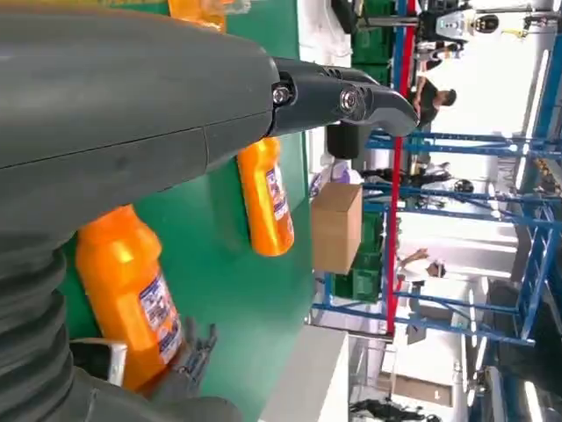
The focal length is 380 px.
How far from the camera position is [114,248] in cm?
36.2

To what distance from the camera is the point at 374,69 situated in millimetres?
2164

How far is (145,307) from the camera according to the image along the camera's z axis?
394mm

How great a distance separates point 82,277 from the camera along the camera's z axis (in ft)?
1.227

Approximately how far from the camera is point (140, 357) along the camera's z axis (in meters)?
0.400

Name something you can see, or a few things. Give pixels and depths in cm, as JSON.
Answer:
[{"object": "cardboard box", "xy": [335, 224], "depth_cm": 101.2}, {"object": "orange bottle", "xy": [122, 289], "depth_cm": 37.4}]

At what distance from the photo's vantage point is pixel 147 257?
15.11 inches

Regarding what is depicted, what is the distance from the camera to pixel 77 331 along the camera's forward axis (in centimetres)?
40.4

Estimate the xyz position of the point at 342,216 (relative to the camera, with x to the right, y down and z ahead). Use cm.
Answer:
(16.6, 1.5, 100.1)

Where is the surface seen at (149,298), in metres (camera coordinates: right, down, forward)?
(-0.132, 0.089, 0.397)

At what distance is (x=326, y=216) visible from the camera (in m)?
1.011
